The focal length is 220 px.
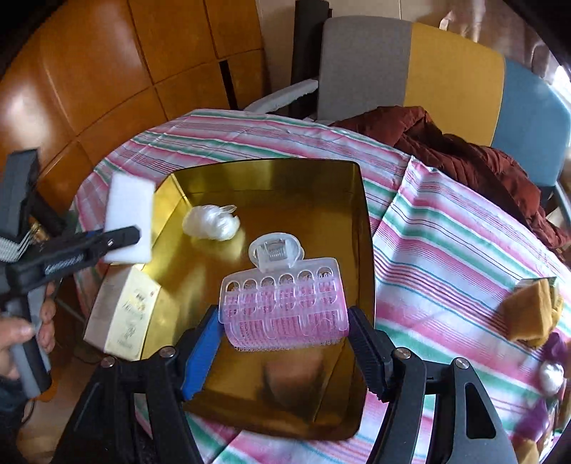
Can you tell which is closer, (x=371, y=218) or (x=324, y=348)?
(x=324, y=348)

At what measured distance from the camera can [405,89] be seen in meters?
0.559

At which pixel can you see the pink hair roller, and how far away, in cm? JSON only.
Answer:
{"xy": [285, 307], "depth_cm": 10.5}

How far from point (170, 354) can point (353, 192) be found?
0.262m

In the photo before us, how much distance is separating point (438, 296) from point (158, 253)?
1.150 feet

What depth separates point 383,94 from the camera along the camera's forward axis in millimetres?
628

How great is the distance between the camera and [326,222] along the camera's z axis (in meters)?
0.258

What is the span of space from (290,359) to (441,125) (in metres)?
0.889

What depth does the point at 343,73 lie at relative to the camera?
0.659m

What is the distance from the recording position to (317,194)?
0.285 m

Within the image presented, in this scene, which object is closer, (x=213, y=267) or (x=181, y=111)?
(x=213, y=267)

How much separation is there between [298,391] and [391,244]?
0.188 metres

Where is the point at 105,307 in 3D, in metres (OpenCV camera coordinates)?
(-0.182, 0.059, 0.164)

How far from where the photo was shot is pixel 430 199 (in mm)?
268

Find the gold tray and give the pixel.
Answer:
[360, 213]

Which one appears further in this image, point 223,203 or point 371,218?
point 223,203

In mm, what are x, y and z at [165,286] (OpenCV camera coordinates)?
(-144, 44, 236)

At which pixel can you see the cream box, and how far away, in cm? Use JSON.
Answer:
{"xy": [123, 316], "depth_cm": 16.9}

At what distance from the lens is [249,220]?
0.277 m

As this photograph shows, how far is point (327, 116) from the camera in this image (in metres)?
0.839
